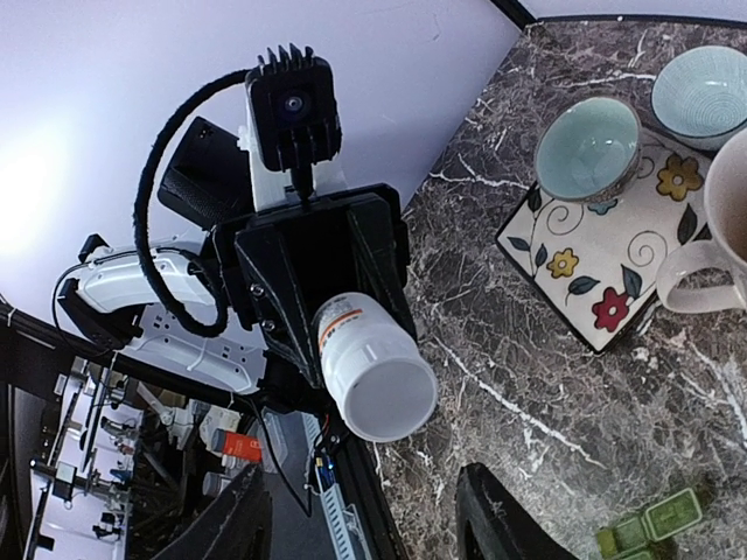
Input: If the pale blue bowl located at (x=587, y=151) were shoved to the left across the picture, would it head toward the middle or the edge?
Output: the middle
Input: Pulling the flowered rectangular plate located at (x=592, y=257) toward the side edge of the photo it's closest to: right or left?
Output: right
